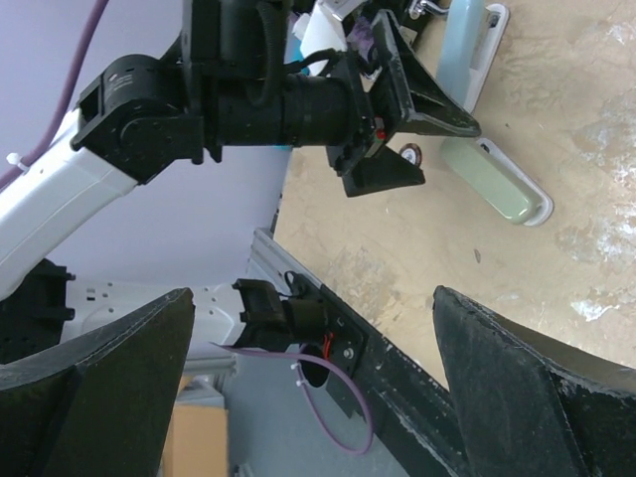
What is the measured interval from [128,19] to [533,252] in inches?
24.95

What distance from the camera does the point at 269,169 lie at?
2.706ft

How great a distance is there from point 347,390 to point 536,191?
1.148 feet

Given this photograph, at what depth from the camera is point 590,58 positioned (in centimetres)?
34.5

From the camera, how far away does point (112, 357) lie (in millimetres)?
90

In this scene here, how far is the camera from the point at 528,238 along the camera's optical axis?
1.247 feet

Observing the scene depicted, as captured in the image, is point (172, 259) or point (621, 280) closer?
point (621, 280)

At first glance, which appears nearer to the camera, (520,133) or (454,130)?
(454,130)

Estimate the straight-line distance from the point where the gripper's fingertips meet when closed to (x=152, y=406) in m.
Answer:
0.057

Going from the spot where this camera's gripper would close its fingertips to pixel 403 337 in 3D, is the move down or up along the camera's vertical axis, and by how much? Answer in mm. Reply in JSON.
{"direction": "down", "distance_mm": 87}

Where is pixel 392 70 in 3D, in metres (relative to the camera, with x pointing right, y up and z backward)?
(0.054, 0.123, -0.318)

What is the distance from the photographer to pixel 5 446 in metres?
0.059

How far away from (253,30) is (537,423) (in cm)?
27.7

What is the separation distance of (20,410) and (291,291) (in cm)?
64.1

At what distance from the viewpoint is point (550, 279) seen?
36.0 centimetres

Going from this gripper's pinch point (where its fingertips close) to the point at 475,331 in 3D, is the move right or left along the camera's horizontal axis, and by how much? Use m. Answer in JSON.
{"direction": "right", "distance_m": 0.043}

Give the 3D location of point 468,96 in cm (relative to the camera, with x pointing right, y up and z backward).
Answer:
(15.1, 14.2, -43.5)

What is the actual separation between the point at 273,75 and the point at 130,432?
258mm

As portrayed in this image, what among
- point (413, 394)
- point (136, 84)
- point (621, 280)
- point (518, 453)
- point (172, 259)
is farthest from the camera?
point (172, 259)

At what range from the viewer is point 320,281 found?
2.166 ft

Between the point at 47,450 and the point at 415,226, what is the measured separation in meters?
0.460

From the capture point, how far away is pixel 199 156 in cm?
32.0

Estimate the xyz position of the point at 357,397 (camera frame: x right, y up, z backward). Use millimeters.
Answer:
(50, -201, -544)

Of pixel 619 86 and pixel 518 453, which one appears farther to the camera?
pixel 619 86

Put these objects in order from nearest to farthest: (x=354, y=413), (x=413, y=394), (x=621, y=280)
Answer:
(x=621, y=280), (x=413, y=394), (x=354, y=413)

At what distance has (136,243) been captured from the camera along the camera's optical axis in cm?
75.8

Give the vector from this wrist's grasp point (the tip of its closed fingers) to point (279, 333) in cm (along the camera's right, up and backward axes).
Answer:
(-4.6, -9.3, -40.3)
